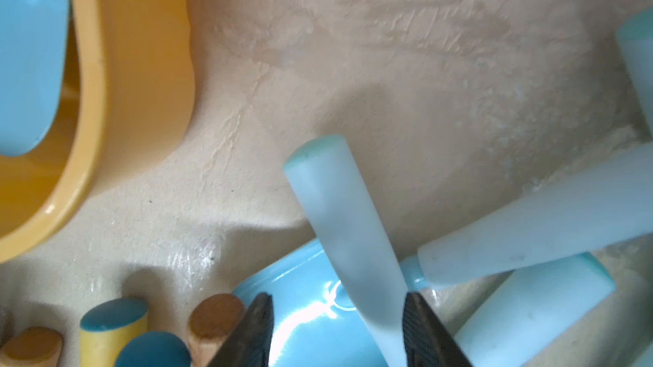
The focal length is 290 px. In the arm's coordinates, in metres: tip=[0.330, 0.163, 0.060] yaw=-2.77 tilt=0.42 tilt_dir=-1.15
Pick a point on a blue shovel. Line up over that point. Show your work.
Blue shovel: pixel (345, 217)
Going straight down, the gripper lands at: (340, 292)
Offset right in the picture ≈ 0.001 m
Offset up in the picture ≈ 0.027 m
Picture right, in the arm's axes = (cos(yaw), sin(yaw)) = (cos(-2.77), sin(-2.77)) = (-0.932, -0.363)
Picture up, in the arm's axes = (-sin(yaw), cos(yaw)) = (0.363, -0.932)
Move = offset right × picture right + offset up × picture up = 0.001 × (-0.932, -0.363) + 0.027 × (0.363, -0.932) = (0.009, -0.026) m
Goal = tip + move = (0.330, 0.163) + (0.009, -0.026) = (0.339, 0.137) m
Length of the move = √(0.009² + (-0.026)²) = 0.028 m
Lined up before moving (within 0.02 m)? 0.028 ≥ 0.02, so no
